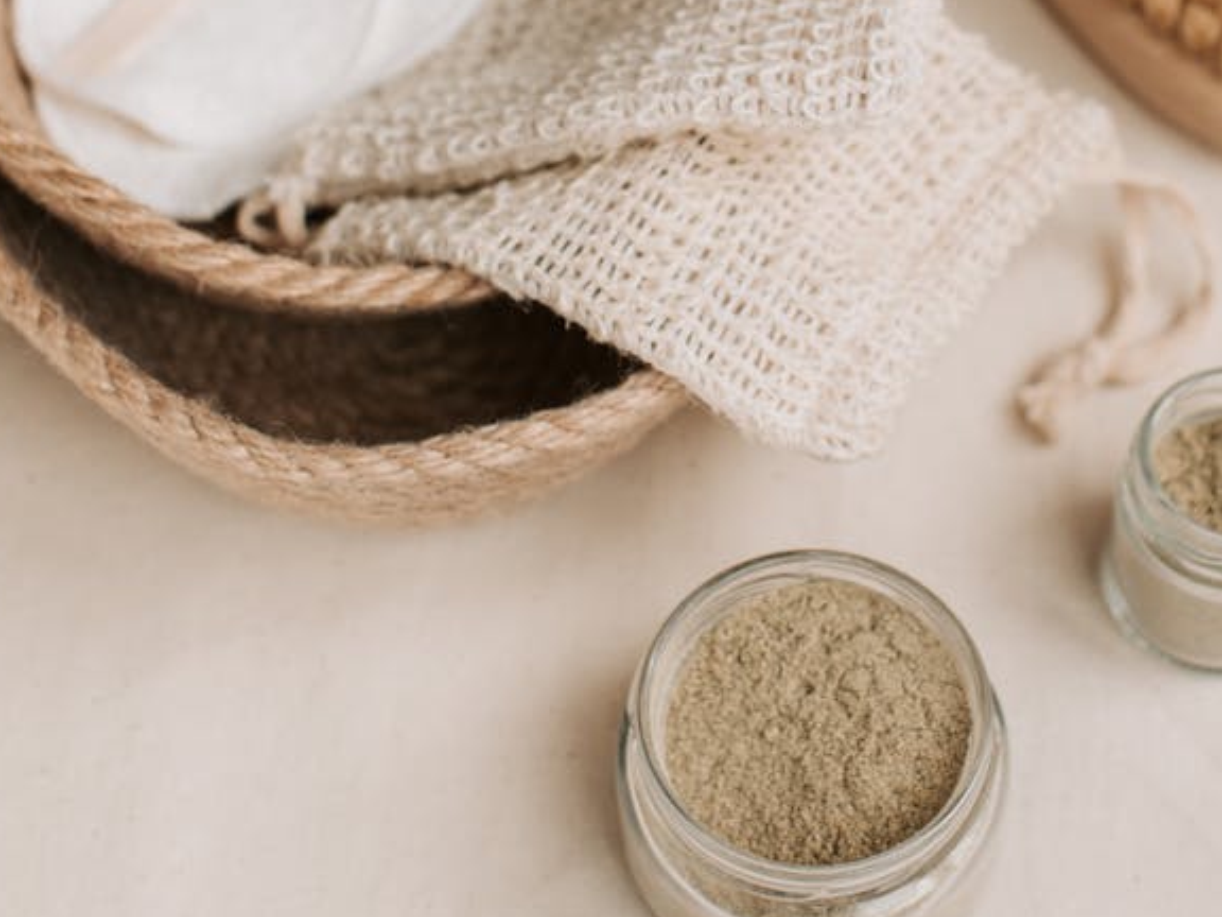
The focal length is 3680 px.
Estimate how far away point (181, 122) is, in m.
0.689
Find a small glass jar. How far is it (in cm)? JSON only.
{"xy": [781, 890], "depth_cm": 58.3}
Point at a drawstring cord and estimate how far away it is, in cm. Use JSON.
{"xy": [1127, 310], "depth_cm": 68.8}
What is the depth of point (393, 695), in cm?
64.4
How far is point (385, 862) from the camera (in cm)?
62.4
